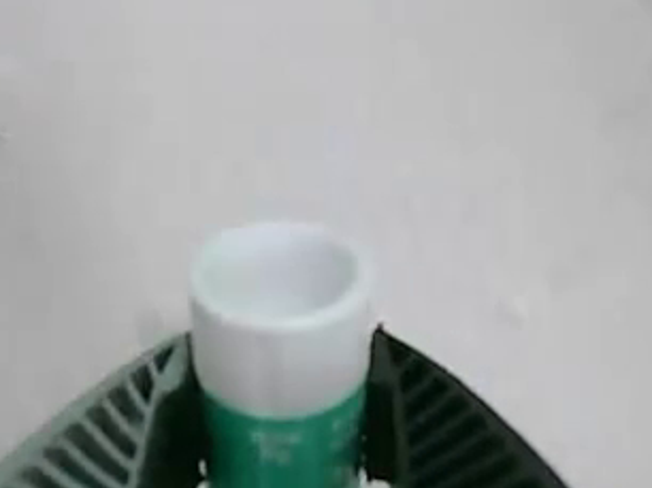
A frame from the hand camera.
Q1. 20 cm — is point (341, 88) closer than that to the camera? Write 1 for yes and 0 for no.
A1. 0

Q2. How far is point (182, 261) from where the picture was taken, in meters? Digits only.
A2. 0.310

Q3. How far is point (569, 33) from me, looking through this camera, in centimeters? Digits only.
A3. 27.8

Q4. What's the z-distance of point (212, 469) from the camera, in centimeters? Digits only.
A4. 12.3

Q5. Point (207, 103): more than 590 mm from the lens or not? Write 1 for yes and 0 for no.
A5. 0

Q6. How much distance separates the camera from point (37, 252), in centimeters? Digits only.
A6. 32.2

